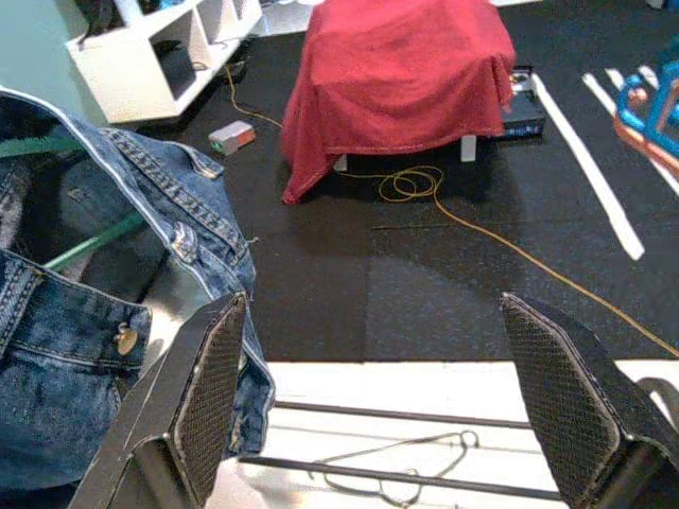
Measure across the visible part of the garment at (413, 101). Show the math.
Physical size ≈ 63.0 cm
Opposite edges: (289, 101), (507, 101)
Size in pixels = 507 − 289 = 218 px
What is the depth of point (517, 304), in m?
0.105
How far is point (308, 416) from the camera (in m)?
0.921
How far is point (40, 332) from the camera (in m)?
0.249
